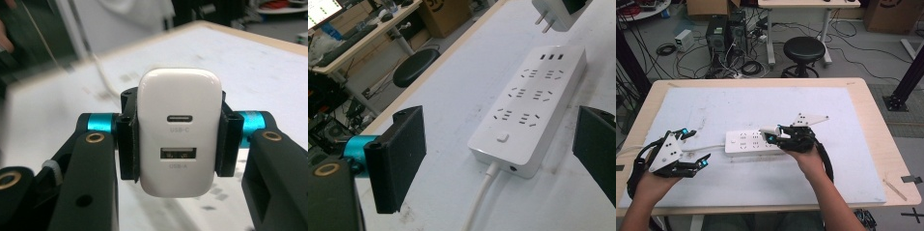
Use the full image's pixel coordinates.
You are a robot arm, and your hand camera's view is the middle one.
### What's the distance from my viewpoint to the surface at (341,57)? A rough figure will do. Answer in a sentence.
The depth is 51 inches.

### Tell which is farther away: the power strip @ (533,112) or the surface at (569,192). Answer in a sentence.
The power strip @ (533,112) lies farther out.

### Which one is more in the foreground, the surface at (342,93) or the surface at (360,126)? Answer in a sentence.
I'd say the surface at (360,126).

### Please tell me the depth of the surface at (423,151) as seen from the camera. A rough figure will do. Tell me briefly.
Maybe 4 inches.

